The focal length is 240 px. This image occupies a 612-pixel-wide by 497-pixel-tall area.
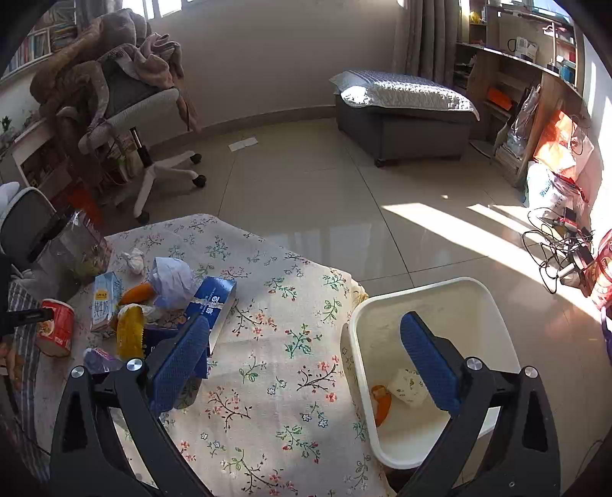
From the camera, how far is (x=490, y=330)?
0.825 ft

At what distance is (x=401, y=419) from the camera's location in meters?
0.357

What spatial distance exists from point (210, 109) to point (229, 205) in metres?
1.021

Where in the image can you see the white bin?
[497,306]

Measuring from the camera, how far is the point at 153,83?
24.29 inches

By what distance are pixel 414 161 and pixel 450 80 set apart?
819 millimetres

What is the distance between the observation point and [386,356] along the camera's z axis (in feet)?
1.383

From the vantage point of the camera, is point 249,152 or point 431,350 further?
point 249,152

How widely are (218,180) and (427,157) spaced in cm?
103.8

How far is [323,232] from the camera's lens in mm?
750

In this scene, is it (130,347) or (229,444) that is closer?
(229,444)

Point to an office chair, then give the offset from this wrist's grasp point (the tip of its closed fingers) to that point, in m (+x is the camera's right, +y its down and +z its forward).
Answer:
[153, 114], offset (-0.603, -0.570, 0.540)

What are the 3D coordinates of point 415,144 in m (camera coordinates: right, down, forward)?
(0.494, -0.476, 0.904)

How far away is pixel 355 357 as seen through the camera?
24.2cm

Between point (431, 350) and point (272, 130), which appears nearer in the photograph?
point (431, 350)

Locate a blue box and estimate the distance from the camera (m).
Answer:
(214, 302), 0.286 m

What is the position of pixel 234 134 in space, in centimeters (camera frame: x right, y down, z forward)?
(-49.3, -79.1, 143.3)

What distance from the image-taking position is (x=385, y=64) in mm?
1186

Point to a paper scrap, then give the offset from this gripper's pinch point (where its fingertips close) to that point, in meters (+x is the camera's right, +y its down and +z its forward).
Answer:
[407, 386], offset (0.197, 0.232, 0.247)

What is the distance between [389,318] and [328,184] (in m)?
0.695

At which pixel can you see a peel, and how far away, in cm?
[380, 401], 39.4 cm

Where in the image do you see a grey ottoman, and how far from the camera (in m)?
(406, 114), 0.791 m

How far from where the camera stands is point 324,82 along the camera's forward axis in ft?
4.298
